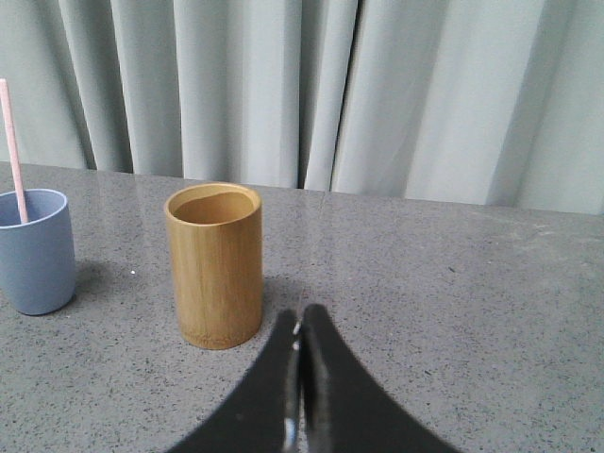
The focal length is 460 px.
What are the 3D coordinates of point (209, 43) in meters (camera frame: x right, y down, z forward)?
(-0.128, -0.248, 0.674)

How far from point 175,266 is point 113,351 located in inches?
3.92

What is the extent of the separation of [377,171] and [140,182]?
372mm

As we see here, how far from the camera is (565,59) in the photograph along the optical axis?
63.1 centimetres

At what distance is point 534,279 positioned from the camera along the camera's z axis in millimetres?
533

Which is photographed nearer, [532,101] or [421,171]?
[532,101]

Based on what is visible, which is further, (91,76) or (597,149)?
(91,76)

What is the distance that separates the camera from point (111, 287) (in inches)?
19.30

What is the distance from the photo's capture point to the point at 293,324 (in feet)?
0.336

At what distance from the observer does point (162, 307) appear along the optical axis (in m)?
0.465

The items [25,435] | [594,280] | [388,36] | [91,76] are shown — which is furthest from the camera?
[91,76]

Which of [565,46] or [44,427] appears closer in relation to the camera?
[44,427]

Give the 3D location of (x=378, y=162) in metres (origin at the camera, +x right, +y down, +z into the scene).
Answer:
(0.123, -0.081, 0.713)

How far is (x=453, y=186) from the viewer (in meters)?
0.715

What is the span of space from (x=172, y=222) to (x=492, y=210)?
50.2 centimetres

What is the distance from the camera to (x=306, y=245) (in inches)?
22.93

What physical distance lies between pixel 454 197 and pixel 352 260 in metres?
0.256

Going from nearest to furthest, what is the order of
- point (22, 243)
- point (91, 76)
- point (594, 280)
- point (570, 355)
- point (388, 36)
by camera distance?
point (22, 243) → point (570, 355) → point (594, 280) → point (388, 36) → point (91, 76)

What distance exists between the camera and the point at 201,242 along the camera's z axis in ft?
1.179

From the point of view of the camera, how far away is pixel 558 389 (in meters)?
0.390

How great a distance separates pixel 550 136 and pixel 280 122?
1.287 ft

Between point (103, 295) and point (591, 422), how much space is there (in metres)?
0.448

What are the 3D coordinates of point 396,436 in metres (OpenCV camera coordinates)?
(0.013, 0.030, 0.063)
